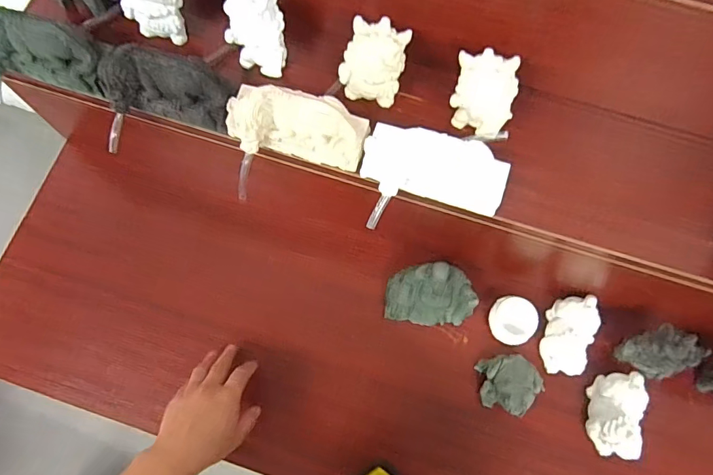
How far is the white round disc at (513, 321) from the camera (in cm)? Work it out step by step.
Edge pixels: (487, 321), (539, 321)
Physical size ≈ 8.0 cm
Size in pixels = 539 − 487 = 52 px
Focal length ≈ 450 px
Depth = focal length × physical size / size in pixels = 450 × 8.0 / 52 = 69.2 cm
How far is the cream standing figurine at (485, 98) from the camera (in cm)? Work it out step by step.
Edge pixels: (487, 47), (487, 137)
Physical size ≈ 11.0 cm
Size in pixels = 137 − 47 = 90 px
Depth = focal length × physical size / size in pixels = 450 × 11.0 / 90 = 55.0 cm
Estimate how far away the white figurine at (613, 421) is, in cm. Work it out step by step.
Edge pixels: (621, 372), (621, 459)
Physical size ≈ 12.3 cm
Size in pixels = 459 − 372 = 87 px
Depth = focal length × physical size / size in pixels = 450 × 12.3 / 87 = 63.6 cm
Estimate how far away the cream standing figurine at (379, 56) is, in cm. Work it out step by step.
Edge pixels: (385, 16), (362, 99)
Physical size ≈ 10.7 cm
Size in pixels = √((385 − 362)² + (99 − 16)²) = 86 px
Depth = focal length × physical size / size in pixels = 450 × 10.7 / 86 = 56.0 cm
